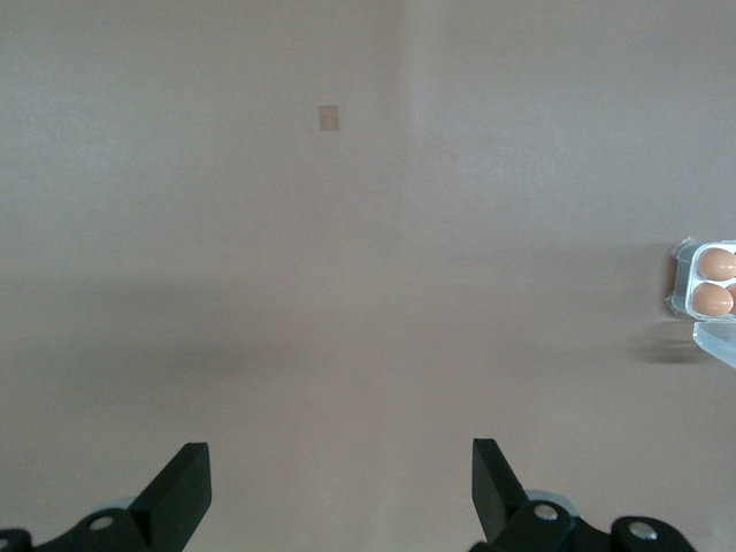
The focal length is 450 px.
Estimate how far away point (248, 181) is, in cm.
54.3
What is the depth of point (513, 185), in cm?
56.7
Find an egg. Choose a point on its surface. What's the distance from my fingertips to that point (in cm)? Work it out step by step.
Where the fingertips would meet: at (343, 449), depth ≈ 16.4 cm
Egg: at (717, 263), depth ≈ 55.8 cm
Forward = object depth - fingertip depth = 55.8 - 16.4 = 39.4 cm
Right of the fingertips ≈ 44.7 cm
Down from the fingertips ≈ -8.4 cm
Total distance = √(forward² + right² + down²) = √(39.4² + 44.7² + (-8.4)²) = 60.2 cm
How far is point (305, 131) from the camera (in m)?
0.538
